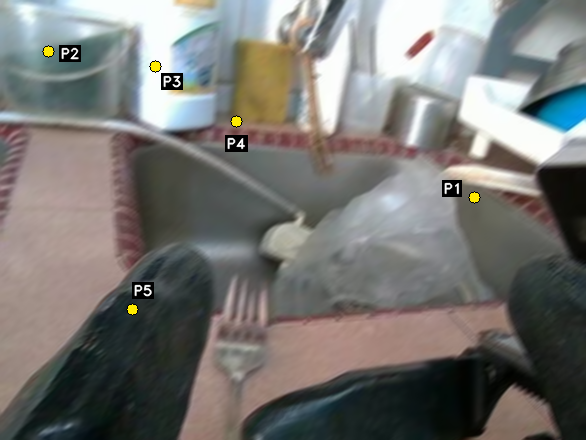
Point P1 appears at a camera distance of 56.4 centimeters.
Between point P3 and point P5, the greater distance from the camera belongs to point P3.
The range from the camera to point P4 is 57.9 centimeters.
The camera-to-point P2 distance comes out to 42.5 centimeters.
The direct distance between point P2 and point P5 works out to 42.0 centimeters.
